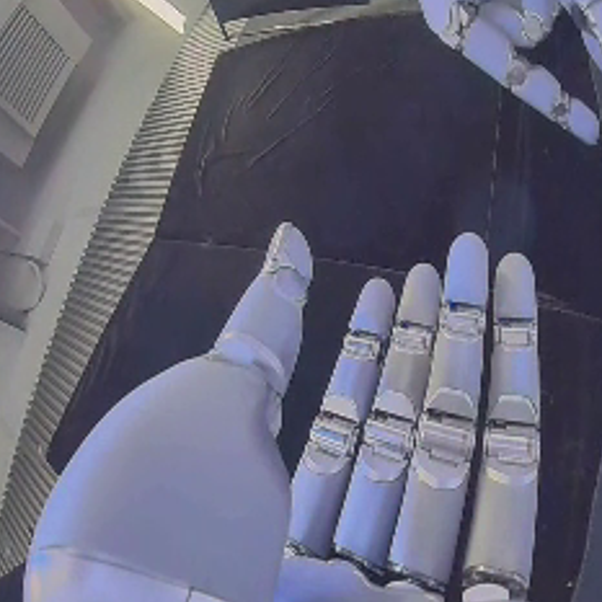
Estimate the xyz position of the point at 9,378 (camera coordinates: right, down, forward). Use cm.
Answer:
(-127.0, 24.0, 116.6)

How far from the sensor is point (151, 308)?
3.139 ft

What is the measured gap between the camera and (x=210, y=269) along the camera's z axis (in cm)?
93.4

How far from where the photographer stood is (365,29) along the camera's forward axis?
1.054 metres

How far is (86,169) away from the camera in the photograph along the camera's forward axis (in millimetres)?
1502

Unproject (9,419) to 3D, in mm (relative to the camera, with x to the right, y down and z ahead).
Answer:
(-1199, 365, 1077)

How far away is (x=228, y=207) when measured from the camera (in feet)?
3.271

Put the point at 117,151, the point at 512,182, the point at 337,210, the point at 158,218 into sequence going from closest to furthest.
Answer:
the point at 512,182
the point at 337,210
the point at 158,218
the point at 117,151

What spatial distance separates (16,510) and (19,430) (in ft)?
0.879

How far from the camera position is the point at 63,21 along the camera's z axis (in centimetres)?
148.4

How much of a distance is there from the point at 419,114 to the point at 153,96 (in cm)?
128.8

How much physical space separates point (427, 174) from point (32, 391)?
148.0 centimetres

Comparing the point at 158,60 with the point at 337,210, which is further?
the point at 158,60

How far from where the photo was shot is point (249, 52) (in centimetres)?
125.6

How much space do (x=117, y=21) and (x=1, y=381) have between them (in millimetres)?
1913

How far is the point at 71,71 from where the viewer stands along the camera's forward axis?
1.607 m

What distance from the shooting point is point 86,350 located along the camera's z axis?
1.043 metres

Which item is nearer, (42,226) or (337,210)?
(337,210)

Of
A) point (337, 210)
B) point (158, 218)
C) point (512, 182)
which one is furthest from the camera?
point (158, 218)

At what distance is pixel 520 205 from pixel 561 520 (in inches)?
19.27

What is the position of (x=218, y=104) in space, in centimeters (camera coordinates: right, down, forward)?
(-29.4, -59.3, 121.6)

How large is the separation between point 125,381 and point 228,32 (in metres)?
1.268
